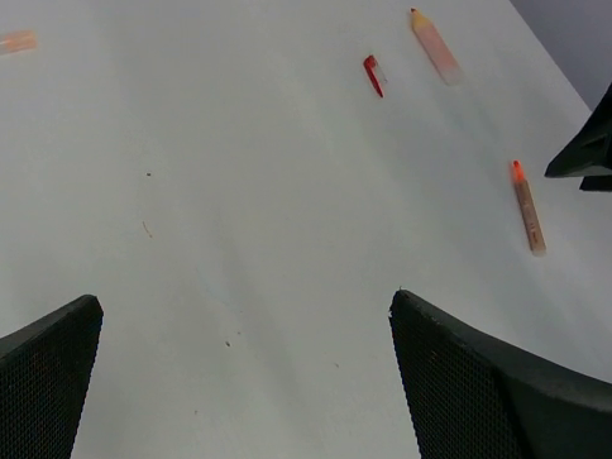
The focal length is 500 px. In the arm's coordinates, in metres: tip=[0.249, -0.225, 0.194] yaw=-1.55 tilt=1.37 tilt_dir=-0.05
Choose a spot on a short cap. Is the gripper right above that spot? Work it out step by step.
Short cap: at (376, 75)
Spot straight below the gripper: (150, 404)
Gap right in the picture ≈ 0.198 m
Gap up in the picture ≈ 0.327 m
Picture right, in the arm's axes = (cos(yaw), sin(yaw)) = (cos(-1.55), sin(-1.55)) = (0.021, -1.000)
Picture up, in the arm's axes = (-sin(yaw), cos(yaw)) = (1.000, 0.021)
Move = gap right * picture right + gap up * picture up = 0.198 * (0.021, -1.000) + 0.327 * (1.000, 0.021) = (0.331, -0.191) m
Target = tip + move = (0.249, -0.225) + (0.331, -0.191) = (0.580, -0.416) m
Length of the move = sqrt(0.331^2 + (-0.191)^2) = 0.382 m
Lined up (within 0.02 m)? 0.382 >= 0.02, so no
